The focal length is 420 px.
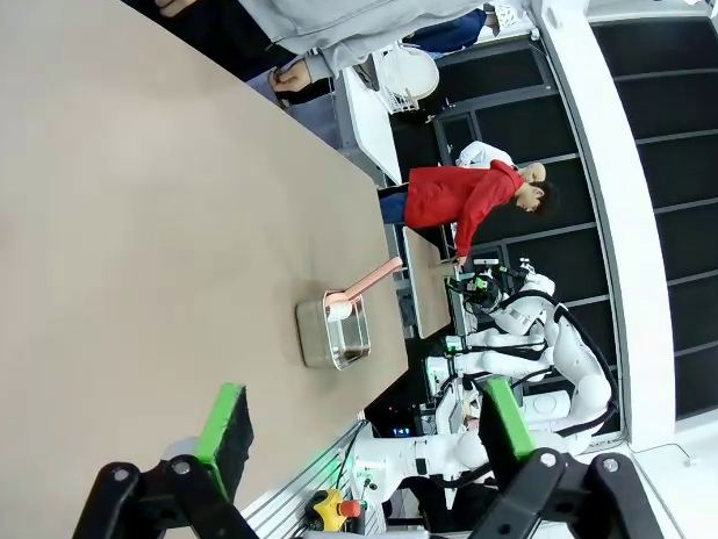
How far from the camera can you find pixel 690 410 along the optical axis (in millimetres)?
3277

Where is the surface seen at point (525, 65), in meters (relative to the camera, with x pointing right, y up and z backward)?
(1.859, 2.283, -4.095)

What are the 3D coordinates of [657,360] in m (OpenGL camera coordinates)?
(2.990, -0.906, -3.431)

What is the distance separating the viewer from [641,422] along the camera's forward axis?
11.277 ft

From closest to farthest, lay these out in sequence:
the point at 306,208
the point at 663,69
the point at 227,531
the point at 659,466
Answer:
the point at 227,531, the point at 306,208, the point at 659,466, the point at 663,69

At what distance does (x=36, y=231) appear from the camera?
0.855ft

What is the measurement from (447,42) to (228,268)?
218.0 centimetres

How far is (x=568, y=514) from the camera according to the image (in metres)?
0.09

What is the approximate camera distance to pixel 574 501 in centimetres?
9.0

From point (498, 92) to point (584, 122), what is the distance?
40.37 inches

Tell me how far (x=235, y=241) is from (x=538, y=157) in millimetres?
4265

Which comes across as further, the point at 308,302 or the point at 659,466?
the point at 659,466

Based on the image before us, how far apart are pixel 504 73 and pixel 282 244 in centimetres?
449.3

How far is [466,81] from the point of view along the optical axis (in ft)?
14.31

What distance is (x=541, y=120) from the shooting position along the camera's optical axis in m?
4.05

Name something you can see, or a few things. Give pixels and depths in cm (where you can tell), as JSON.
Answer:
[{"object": "pan", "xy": [336, 333]}, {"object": "table", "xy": [128, 222], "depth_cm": 36.0}]

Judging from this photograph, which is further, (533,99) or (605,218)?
(533,99)

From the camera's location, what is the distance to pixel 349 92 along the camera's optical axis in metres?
1.27
